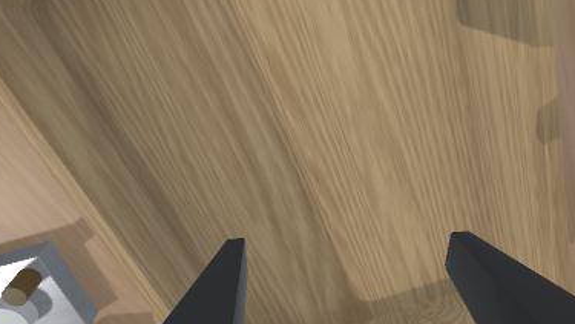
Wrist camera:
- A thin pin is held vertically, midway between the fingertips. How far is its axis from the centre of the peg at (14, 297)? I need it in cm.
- ~18.2 cm
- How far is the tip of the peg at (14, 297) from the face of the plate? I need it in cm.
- ~1.6 cm
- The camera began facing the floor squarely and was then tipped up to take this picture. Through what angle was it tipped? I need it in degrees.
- ~26 deg
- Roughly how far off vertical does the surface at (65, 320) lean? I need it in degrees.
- ~90 deg
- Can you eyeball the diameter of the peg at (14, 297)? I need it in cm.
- ~1.4 cm
